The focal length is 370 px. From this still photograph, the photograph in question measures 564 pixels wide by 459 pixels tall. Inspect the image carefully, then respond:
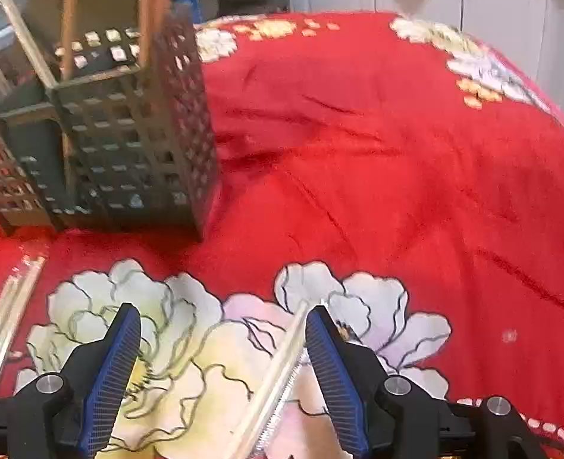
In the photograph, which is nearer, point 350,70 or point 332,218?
point 332,218

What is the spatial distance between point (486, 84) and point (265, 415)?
37.6 centimetres

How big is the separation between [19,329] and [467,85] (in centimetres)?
43.3

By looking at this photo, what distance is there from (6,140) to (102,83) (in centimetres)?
8.3

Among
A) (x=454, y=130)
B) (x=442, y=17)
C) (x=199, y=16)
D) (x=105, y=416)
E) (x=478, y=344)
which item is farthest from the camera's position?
(x=442, y=17)

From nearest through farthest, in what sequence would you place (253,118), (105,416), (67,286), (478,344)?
1. (105,416)
2. (478,344)
3. (67,286)
4. (253,118)

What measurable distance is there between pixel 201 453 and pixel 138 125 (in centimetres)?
15.4

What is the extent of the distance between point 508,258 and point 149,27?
0.214 m

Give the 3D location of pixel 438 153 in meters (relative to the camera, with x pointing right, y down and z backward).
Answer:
(0.111, -0.052, -0.236)

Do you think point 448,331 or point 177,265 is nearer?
point 448,331

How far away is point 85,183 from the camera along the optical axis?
19.5 centimetres

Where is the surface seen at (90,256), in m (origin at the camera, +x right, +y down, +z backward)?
(-0.115, 0.017, -0.199)

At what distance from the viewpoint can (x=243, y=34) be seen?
449 millimetres

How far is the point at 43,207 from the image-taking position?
0.680ft

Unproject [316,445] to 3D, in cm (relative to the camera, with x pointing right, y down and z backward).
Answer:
(1.6, 8.3, -12.4)

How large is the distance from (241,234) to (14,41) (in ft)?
0.717

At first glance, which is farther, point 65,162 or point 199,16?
point 199,16

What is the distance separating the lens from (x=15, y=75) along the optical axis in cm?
20.6

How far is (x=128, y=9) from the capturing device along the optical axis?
18.1 centimetres

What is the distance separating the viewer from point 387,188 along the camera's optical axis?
0.218m

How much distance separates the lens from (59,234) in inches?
8.51

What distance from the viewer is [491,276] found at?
0.172 meters

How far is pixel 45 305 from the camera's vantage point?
0.572 feet
